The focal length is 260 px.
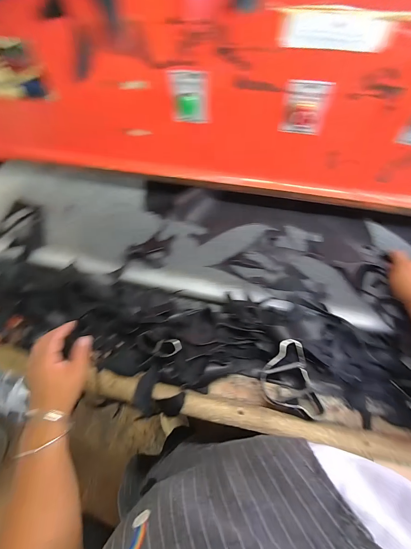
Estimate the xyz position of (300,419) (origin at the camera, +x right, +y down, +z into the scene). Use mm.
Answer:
(162, 246, 444)

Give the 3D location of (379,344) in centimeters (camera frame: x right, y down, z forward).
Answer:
(34.3, 13.7, 51.3)

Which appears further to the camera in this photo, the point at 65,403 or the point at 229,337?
the point at 229,337

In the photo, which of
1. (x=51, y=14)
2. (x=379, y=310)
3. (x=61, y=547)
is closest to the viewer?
(x=61, y=547)

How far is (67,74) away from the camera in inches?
19.24

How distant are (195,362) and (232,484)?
0.876ft

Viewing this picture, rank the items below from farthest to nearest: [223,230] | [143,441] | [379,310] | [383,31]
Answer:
1. [143,441]
2. [223,230]
3. [379,310]
4. [383,31]

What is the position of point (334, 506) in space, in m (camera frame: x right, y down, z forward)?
(0.097, 0.174, 0.196)

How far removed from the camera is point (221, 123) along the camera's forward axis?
2.023 feet

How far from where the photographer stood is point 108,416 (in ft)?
4.040

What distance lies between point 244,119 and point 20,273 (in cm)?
63.2

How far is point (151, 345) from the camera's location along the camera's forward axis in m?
0.502

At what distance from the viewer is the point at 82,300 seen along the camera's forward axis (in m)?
0.551

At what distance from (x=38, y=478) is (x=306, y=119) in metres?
0.664

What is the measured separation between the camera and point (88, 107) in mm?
545

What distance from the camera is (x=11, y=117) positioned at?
618 millimetres

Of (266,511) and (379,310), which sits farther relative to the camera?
(379,310)

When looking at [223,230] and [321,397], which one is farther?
[223,230]

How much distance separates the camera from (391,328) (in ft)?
1.681

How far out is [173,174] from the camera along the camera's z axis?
67.8cm

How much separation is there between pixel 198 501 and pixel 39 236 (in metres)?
0.641

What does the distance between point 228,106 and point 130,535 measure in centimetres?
71.9

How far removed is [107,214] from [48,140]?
0.821ft
